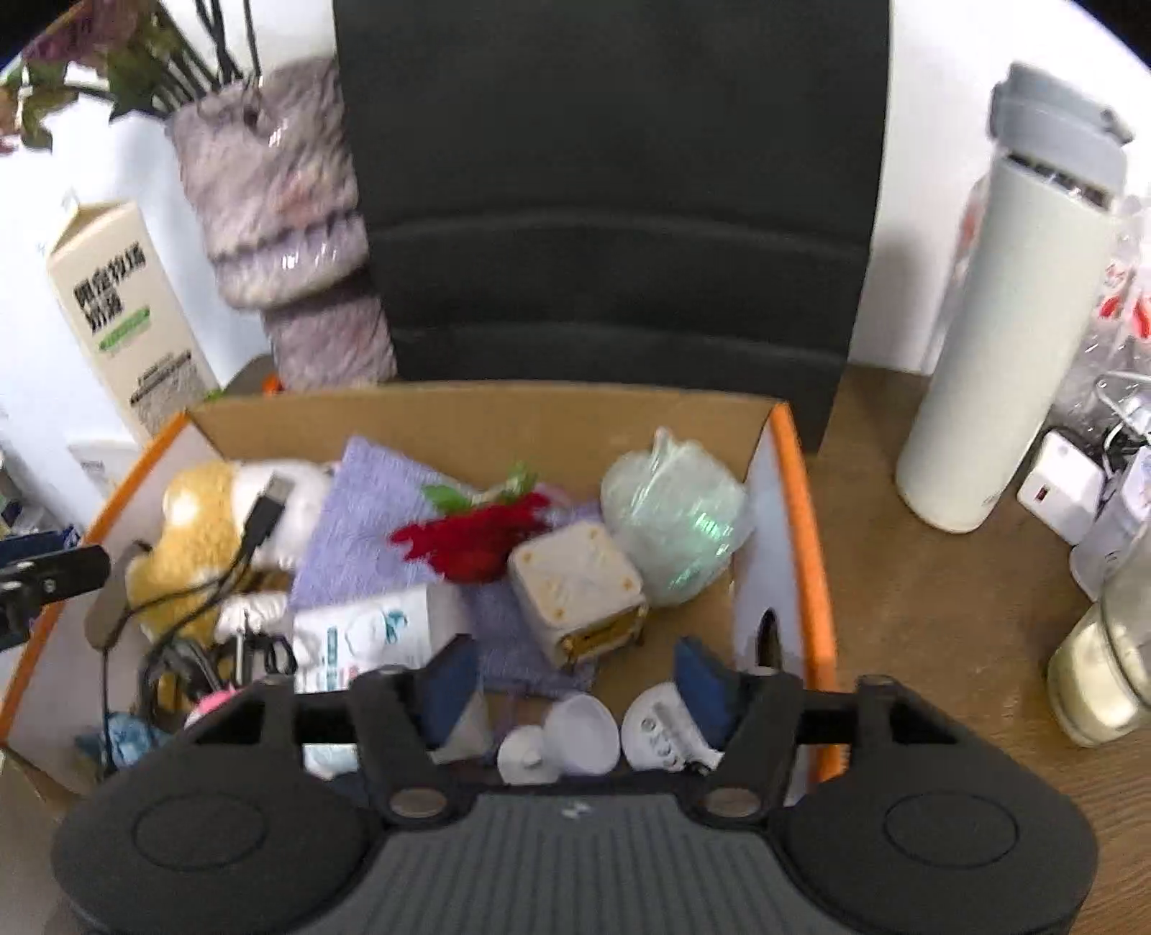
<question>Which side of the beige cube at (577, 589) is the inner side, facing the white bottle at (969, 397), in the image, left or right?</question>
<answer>right</answer>
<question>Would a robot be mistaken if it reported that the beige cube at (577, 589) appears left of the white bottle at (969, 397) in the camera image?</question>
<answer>no</answer>
